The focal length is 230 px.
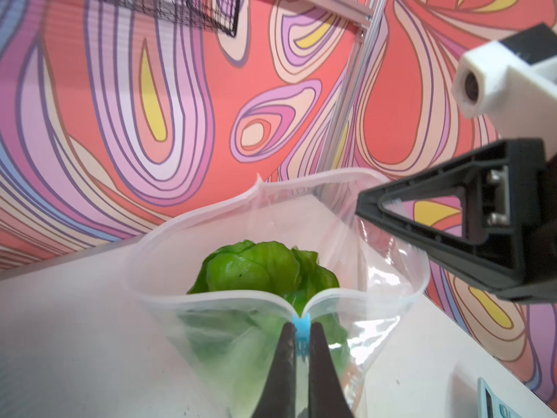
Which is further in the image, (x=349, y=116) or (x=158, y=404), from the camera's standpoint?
(x=349, y=116)

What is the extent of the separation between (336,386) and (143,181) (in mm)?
506

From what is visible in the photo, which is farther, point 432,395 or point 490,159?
point 432,395

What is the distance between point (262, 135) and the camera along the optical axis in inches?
22.56

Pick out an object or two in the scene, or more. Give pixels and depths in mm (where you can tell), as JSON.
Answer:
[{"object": "cabbage", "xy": [264, 267]}, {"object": "blue slider", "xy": [303, 326], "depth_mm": 97}]

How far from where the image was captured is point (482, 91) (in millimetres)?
131

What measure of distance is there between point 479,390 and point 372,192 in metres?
0.404

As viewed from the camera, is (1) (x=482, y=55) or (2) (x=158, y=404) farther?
(2) (x=158, y=404)

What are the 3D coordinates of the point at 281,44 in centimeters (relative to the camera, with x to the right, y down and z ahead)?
(0.9, -31.8, 47.9)

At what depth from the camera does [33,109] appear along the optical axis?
0.350 meters

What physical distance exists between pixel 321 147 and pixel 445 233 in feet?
2.069

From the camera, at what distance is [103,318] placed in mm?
373

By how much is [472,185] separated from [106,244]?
58.3 cm

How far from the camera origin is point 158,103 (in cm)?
42.3

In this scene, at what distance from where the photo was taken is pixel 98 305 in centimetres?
38.7

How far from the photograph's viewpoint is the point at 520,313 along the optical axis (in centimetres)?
41.2

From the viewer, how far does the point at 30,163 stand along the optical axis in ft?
1.236

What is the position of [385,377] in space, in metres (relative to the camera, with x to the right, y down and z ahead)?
(0.173, 0.252, 0.363)
